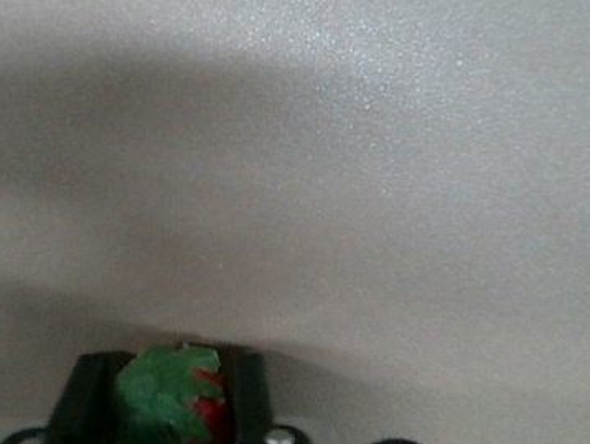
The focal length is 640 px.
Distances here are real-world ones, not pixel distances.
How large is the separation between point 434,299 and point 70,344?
0.089m

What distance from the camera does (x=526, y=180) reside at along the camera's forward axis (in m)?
0.159

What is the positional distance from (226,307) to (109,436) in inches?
1.54

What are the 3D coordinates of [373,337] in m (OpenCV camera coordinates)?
(0.018, 0.028, 0.163)

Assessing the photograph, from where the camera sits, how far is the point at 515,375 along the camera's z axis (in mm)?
170

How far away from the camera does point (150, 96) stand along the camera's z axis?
0.142 meters

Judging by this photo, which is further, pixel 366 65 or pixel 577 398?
pixel 577 398

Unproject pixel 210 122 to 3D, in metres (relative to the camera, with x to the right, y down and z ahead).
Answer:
(-0.020, -0.023, 0.146)

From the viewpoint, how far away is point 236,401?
142 mm

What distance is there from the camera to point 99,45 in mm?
138

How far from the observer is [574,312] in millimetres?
168

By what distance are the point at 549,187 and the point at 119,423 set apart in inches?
4.45

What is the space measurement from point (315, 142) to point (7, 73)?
73 millimetres

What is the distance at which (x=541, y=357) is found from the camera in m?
0.170

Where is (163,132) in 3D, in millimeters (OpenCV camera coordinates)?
(-30, -21, 145)

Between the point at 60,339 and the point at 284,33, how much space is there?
3.56 inches

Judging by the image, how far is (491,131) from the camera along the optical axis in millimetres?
155

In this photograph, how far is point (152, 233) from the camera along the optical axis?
150 millimetres

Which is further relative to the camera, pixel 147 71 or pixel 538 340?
pixel 538 340

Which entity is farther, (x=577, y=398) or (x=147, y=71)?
(x=577, y=398)
